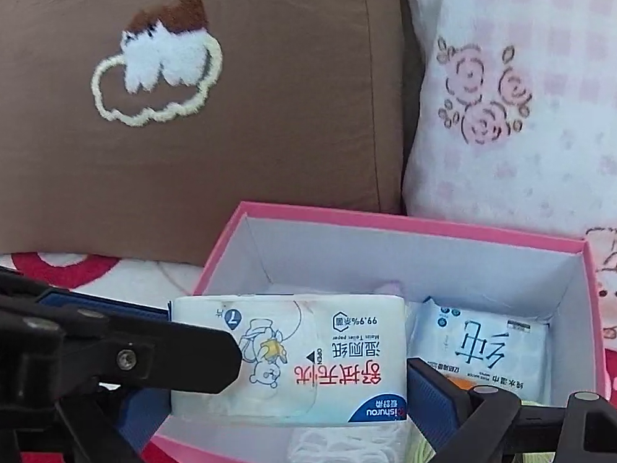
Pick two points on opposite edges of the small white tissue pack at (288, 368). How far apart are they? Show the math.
Real span ≈ 3.9 cm
Endpoints: (288, 295), (289, 425)
Apparent span = √((289 − 288)² + (425 − 295)²) = 130 px
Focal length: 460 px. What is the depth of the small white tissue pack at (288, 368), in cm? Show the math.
Depth = focal length × real span / apparent span = 460 × 3.9 / 130 = 13.8 cm
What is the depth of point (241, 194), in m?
0.39
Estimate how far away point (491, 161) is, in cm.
30.6
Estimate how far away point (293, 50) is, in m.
0.31
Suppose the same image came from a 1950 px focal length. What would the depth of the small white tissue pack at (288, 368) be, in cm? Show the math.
Depth = focal length × real span / apparent span = 1950 × 3.9 / 130 = 58.5 cm
